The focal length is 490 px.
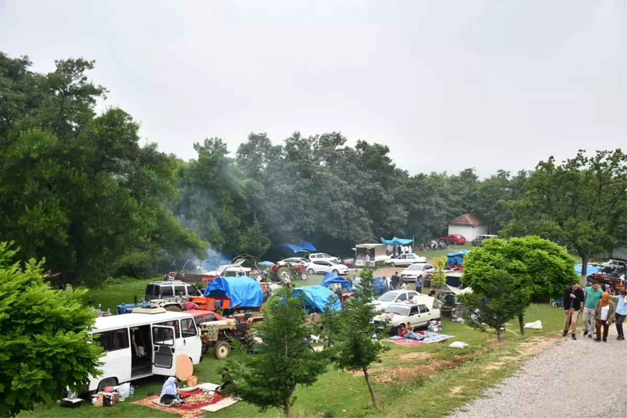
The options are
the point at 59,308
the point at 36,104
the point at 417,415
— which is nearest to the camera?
the point at 59,308

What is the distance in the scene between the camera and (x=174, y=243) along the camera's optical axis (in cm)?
2573

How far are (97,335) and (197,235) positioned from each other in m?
32.0

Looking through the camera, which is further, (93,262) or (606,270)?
(606,270)

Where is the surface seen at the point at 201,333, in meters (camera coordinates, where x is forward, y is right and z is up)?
(15.84, -3.64, -4.05)

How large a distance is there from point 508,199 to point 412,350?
2363 inches

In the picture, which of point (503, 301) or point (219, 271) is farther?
point (219, 271)

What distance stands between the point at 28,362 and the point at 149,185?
56.6ft

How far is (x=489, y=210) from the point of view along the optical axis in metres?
72.8

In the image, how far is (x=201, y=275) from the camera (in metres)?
29.5

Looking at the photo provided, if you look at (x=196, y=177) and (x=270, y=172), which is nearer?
(x=196, y=177)

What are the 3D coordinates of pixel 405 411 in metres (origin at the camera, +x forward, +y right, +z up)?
(9.22, 1.73, -3.83)

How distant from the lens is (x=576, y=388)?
10.1m

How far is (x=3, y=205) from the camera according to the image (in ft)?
66.5

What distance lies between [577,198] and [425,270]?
1182 centimetres

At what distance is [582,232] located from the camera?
31.9 m

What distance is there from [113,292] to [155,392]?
1848 centimetres

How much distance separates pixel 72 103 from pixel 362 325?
59.3 ft

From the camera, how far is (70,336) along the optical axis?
6672 mm

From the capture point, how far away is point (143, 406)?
11805 mm

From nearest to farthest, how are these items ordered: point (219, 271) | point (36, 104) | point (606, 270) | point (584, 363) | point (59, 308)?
point (59, 308) < point (584, 363) < point (36, 104) < point (219, 271) < point (606, 270)

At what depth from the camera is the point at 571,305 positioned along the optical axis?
1459 centimetres

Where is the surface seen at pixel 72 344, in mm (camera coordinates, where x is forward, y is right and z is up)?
(6688, -3301, -1853)
